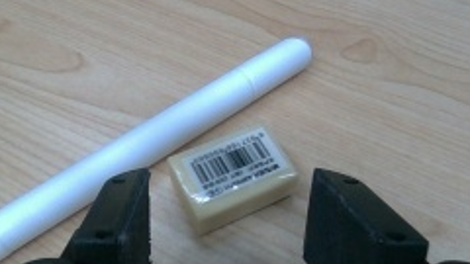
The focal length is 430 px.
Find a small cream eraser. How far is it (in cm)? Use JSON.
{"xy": [232, 175], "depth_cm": 12.1}
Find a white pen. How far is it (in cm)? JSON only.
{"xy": [2, 231], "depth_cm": 11.8}
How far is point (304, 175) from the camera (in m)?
0.135
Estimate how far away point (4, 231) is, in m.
0.118
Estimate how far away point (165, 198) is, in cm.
13.3
